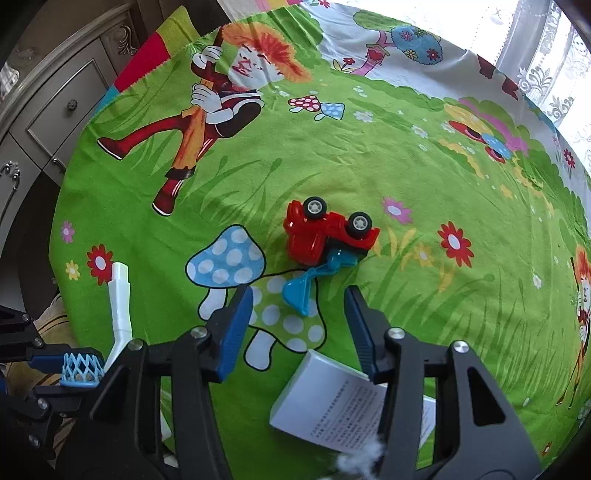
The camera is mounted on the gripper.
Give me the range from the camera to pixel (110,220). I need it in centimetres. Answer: Close to 14.4 centimetres.
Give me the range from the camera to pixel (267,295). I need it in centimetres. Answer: Close to 13.5 centimetres.
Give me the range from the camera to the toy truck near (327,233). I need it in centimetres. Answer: Close to 12.1 centimetres.
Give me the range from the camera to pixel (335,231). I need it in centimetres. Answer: Close to 12.0 centimetres.
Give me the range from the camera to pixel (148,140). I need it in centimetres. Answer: Close to 16.8 centimetres.
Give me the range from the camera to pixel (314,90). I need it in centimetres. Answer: Close to 22.9 centimetres.
